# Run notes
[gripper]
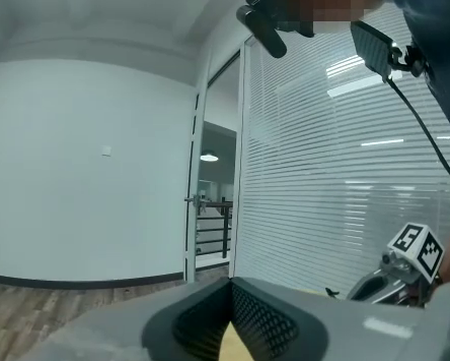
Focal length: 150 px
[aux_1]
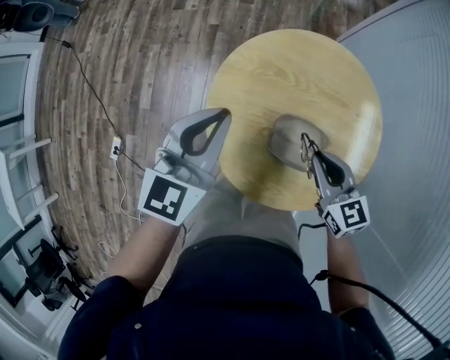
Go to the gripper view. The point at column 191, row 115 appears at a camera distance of 1.80 m.
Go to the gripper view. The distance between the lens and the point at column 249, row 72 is 1.00 m.
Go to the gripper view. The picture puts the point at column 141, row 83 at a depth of 1.47 m.
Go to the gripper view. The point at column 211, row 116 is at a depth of 1.99 m.
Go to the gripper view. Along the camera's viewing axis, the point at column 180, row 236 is 1.63 m out.
